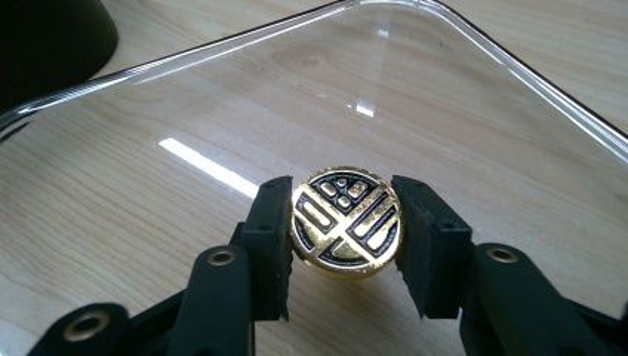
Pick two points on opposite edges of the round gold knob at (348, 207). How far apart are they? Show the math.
True size ≈ 3.1 cm
Endpoints: (345, 278), (350, 168)
Size in pixels = sqrt((350 - 345)^2 + (278 - 168)^2) = 110 px
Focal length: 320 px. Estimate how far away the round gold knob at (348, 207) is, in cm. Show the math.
Depth = focal length * true size / size in pixels = 320 * 3.1 / 110 = 9.0 cm
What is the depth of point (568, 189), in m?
0.141
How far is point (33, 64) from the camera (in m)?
0.157
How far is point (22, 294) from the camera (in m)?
0.125
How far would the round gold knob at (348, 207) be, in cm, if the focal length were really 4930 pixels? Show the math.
Depth = focal length * true size / size in pixels = 4930 * 3.1 / 110 = 138.9 cm
